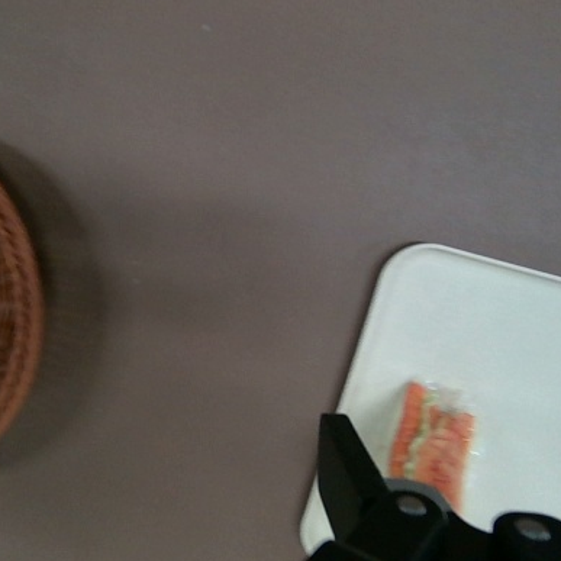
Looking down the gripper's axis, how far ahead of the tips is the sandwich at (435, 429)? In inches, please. About 7.9 in
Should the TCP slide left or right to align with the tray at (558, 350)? Right
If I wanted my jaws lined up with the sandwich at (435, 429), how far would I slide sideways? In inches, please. Right by 6.9 in
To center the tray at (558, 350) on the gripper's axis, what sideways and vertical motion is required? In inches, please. Right by 10.5 in and down by 2.5 in
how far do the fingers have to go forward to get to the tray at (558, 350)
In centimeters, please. About 22.0 cm
